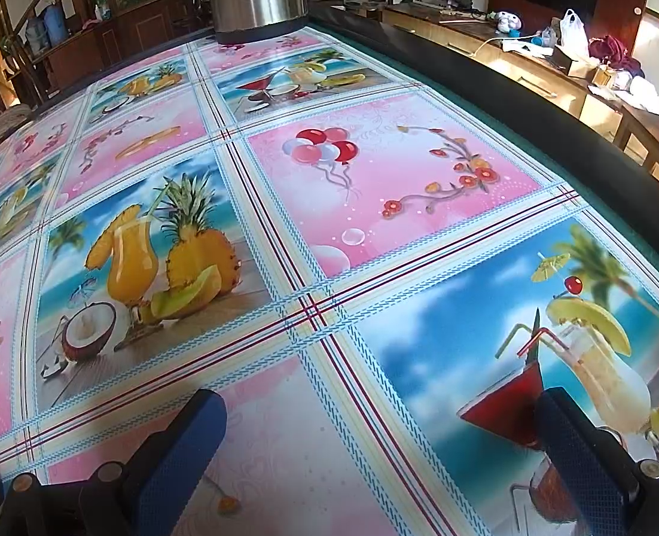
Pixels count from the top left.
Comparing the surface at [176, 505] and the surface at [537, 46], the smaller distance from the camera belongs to the surface at [176, 505].
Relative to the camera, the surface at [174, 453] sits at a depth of 7.6 cm.
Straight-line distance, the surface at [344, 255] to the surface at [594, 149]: 17.9 cm.
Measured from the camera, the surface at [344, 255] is 14.9 cm away.
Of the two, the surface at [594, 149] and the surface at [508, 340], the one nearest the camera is the surface at [508, 340].
